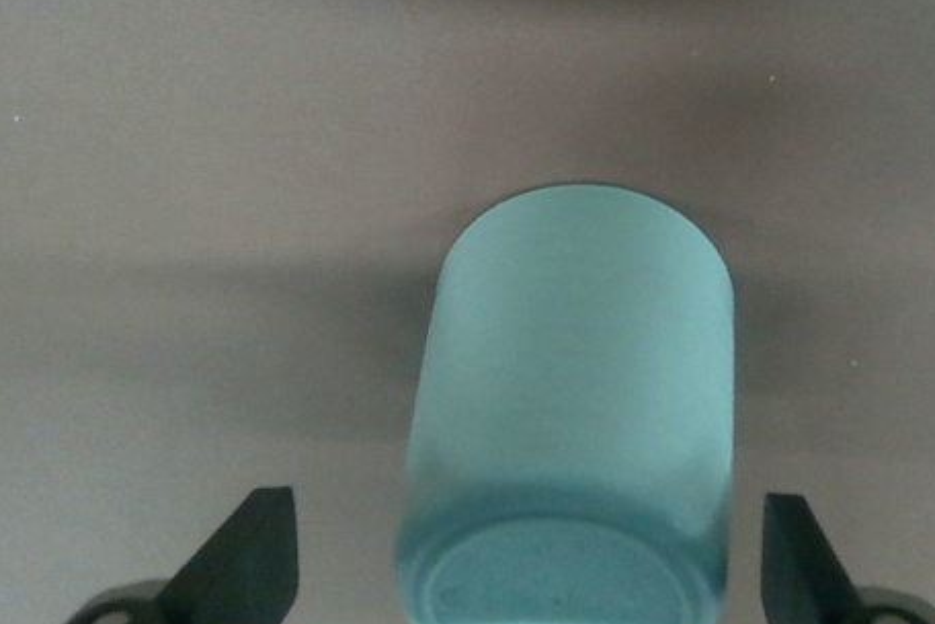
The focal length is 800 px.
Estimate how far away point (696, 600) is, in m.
0.127
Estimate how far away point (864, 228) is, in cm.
18.4
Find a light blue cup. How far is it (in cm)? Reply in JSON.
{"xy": [564, 536], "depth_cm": 12.1}
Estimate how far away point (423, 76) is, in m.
0.173
